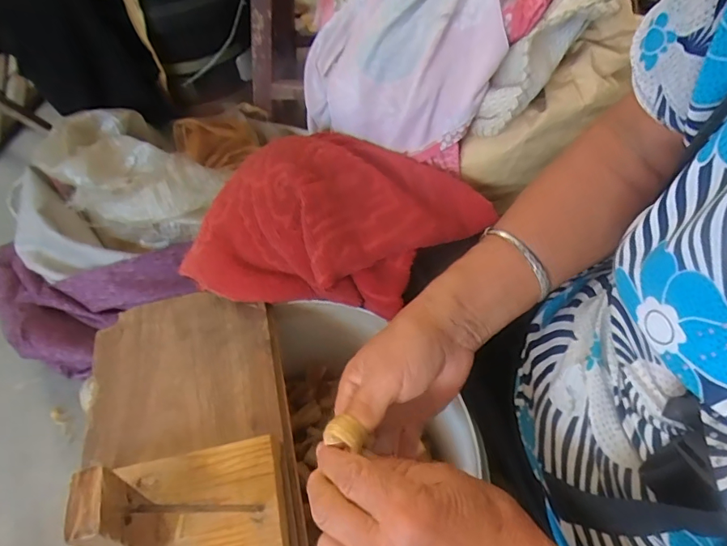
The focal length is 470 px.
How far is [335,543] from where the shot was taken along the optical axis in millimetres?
257

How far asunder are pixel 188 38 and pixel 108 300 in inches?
17.46

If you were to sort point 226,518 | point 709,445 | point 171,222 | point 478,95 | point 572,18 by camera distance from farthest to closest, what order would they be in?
point 171,222
point 478,95
point 572,18
point 226,518
point 709,445

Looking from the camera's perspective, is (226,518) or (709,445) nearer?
(709,445)

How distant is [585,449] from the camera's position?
29.0 centimetres

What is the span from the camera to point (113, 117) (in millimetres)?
721

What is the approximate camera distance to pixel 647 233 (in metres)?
0.247

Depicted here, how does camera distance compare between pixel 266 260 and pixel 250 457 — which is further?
pixel 266 260

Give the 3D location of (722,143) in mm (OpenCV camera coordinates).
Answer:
(155, -56, 205)

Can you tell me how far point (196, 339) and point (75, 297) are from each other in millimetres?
400

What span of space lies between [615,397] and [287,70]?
1.016 m

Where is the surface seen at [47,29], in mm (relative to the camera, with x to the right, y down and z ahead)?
(-463, -357, 695)

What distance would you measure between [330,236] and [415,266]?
8.0 centimetres

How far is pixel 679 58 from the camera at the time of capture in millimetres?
248

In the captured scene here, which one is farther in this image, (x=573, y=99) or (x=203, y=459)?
(x=573, y=99)

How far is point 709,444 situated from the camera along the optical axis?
208 mm

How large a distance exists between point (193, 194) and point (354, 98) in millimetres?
334

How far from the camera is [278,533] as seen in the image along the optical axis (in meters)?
0.315

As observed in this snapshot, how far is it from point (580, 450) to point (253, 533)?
0.218 metres

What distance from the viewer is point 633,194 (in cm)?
32.9

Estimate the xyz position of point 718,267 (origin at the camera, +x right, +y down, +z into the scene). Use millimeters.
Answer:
(153, -2, 204)

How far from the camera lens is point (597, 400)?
0.935 feet

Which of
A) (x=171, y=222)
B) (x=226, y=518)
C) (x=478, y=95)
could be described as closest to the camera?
(x=226, y=518)
